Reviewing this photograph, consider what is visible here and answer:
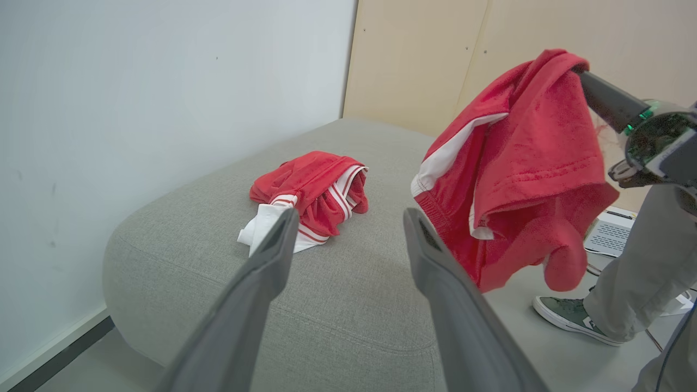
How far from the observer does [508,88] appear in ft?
0.71

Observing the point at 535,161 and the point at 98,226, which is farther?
the point at 98,226

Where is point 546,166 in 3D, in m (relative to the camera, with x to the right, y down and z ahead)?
(0.136, -0.029, 0.178)

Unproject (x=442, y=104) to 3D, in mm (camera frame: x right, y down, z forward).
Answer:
(430, -481, 1209)

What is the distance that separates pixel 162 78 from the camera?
0.51 metres

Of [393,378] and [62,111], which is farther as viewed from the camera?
[62,111]

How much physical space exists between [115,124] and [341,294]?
0.50 meters

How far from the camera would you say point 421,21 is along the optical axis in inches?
42.44

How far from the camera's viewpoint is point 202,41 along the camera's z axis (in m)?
0.56

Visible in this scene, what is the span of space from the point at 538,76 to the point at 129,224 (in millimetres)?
537

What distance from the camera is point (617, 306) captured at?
0.66 m

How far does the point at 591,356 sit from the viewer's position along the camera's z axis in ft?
2.28

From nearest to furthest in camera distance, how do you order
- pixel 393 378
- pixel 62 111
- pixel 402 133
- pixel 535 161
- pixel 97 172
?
pixel 535 161
pixel 393 378
pixel 62 111
pixel 97 172
pixel 402 133

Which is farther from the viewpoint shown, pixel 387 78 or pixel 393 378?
pixel 387 78

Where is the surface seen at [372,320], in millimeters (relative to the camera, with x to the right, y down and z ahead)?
(28, 139, 323)

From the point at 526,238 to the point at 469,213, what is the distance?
5.9 cm

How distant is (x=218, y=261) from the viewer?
354 millimetres

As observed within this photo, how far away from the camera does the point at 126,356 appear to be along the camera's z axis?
1.682 feet

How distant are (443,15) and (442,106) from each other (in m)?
0.36

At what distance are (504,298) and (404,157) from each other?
0.57 meters

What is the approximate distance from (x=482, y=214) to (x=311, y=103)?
102.6cm

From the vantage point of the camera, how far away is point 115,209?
19.56 inches

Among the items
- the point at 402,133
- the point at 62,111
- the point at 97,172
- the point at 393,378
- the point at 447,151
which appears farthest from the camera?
the point at 402,133
